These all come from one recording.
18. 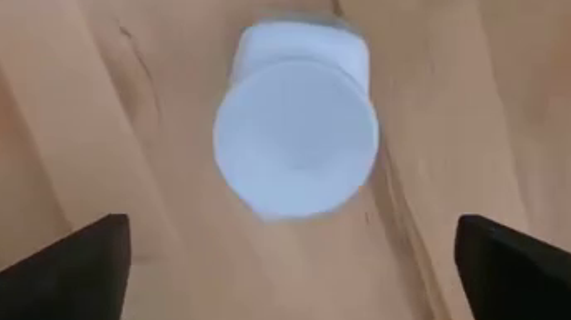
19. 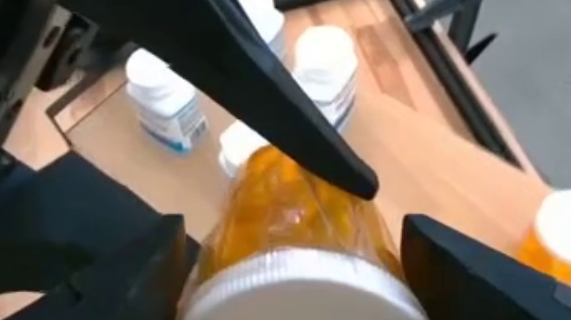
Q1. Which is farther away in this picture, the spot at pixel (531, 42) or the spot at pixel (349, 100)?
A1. the spot at pixel (531, 42)

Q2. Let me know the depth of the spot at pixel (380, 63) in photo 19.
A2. 25.8 inches

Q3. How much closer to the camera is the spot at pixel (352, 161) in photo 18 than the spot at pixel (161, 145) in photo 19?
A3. 11.9 inches

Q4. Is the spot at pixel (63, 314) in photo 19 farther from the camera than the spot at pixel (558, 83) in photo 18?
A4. no

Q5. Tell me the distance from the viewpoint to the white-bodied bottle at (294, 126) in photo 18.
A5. 4.9 inches

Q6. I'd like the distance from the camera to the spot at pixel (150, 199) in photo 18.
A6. 8.8 inches

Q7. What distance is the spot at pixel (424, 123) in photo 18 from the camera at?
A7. 8.3 inches

